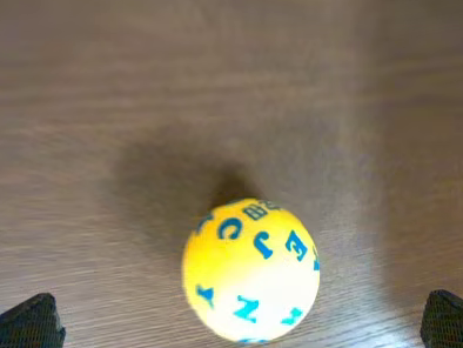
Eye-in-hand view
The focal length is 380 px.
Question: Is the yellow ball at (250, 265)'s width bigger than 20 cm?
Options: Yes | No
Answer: No

